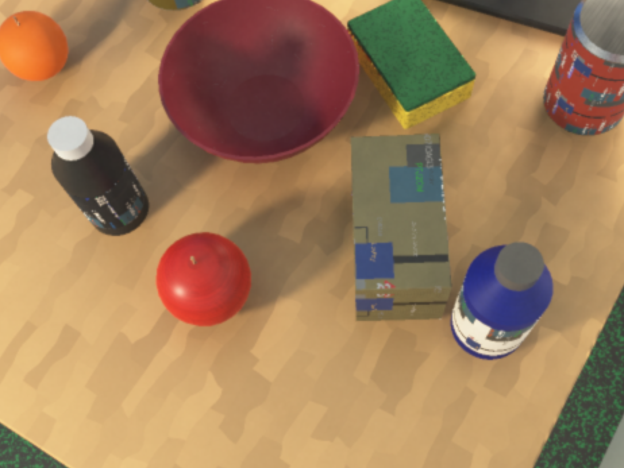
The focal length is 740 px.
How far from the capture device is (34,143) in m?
0.701

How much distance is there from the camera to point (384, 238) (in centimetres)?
55.5

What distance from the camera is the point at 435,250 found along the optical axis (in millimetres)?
549

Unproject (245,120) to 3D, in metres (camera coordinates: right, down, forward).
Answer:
(-0.062, -0.104, 0.692)

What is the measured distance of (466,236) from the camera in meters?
0.634

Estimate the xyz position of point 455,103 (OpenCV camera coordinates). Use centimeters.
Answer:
(13.2, -11.9, 68.4)

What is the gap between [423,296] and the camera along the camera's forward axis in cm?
55.2

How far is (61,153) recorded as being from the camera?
55.2 cm

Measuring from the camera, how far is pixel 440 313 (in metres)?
0.591

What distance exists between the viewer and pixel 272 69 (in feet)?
2.338

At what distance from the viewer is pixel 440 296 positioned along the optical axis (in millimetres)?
553

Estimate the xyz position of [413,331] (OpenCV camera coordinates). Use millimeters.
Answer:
(84, 80, 602)

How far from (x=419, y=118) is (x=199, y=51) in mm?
211

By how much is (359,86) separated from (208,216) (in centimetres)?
18.9

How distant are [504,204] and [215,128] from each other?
0.269m
